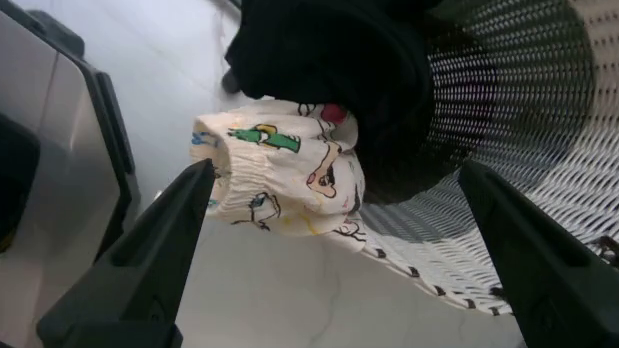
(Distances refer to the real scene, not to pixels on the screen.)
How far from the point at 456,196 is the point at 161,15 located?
0.609 meters

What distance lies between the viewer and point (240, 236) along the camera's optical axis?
0.696m

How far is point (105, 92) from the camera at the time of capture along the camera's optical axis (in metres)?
0.376

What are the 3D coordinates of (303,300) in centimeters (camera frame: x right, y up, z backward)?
(-1.3, -30.3, -76.5)

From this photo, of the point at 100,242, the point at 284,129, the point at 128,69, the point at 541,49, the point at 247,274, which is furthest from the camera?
the point at 247,274

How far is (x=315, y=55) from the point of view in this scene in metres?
0.197

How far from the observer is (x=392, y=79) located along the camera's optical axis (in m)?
0.202

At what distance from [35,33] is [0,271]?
0.919 ft

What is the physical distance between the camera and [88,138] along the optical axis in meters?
0.364

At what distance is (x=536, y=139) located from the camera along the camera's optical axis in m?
0.527

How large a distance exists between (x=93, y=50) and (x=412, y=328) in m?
0.971

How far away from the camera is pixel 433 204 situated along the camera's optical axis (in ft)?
1.800

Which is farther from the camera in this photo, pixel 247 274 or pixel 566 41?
pixel 247 274

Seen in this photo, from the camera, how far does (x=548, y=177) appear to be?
18.35 inches

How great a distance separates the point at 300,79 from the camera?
21.2cm

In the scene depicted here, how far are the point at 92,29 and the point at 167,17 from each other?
127 mm

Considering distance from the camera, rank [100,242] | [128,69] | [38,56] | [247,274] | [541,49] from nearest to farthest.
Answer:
[38,56]
[100,242]
[541,49]
[128,69]
[247,274]

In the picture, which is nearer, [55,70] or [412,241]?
[55,70]

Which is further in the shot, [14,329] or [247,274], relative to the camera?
[247,274]

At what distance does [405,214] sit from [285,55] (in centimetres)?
40.4

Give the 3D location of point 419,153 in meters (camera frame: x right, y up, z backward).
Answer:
(0.239, 0.044, -0.695)

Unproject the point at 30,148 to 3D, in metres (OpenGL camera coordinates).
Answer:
(-0.305, 0.028, -0.349)

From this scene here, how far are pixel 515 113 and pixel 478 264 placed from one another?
13.29 inches
